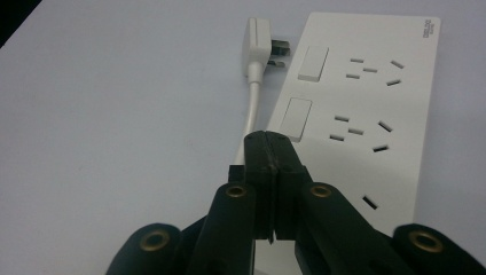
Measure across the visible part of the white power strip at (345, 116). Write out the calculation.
True size ~ 8.3 cm
Endpoints: (276, 106), (425, 128)
Size in the image = sqrt((425 - 276)**2 + (128 - 106)**2) = 151 px
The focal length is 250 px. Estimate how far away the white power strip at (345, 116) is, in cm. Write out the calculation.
Distance = focal length * true size / size in the image = 250 * 8.3 / 151 = 13.7 cm
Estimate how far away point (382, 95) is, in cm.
14.6
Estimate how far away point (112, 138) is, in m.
0.223
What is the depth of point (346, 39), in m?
0.169
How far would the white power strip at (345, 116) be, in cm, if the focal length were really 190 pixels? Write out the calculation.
Distance = focal length * true size / size in the image = 190 * 8.3 / 151 = 10.4 cm
